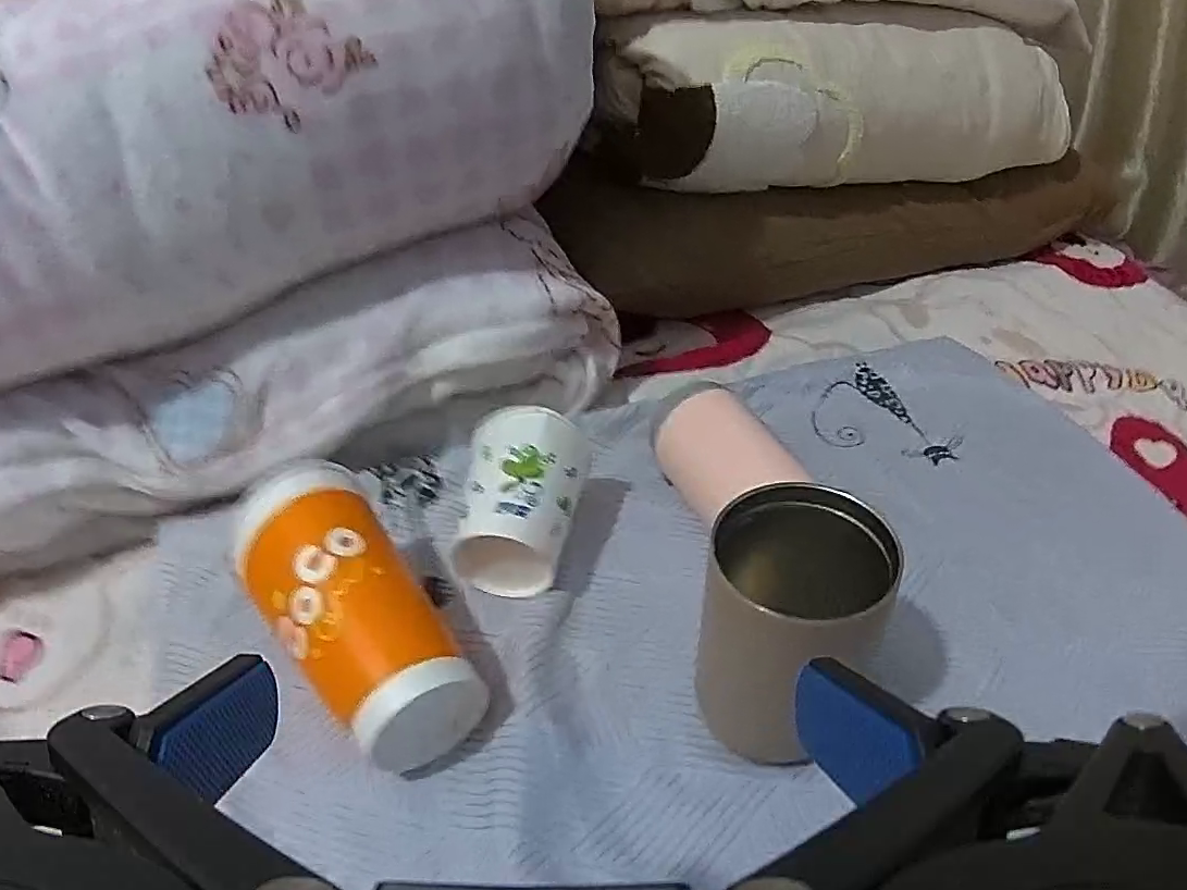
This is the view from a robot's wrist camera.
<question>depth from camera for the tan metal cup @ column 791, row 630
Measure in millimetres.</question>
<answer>261 millimetres</answer>
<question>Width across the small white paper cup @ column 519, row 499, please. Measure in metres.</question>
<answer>0.056 metres</answer>
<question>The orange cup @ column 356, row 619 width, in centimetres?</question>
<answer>6.6 centimetres</answer>
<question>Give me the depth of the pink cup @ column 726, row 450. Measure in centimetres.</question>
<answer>41.4 centimetres</answer>
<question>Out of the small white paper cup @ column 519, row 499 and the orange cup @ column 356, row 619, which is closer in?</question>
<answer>The orange cup</answer>
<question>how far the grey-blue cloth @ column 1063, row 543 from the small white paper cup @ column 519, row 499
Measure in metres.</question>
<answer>0.319 metres</answer>
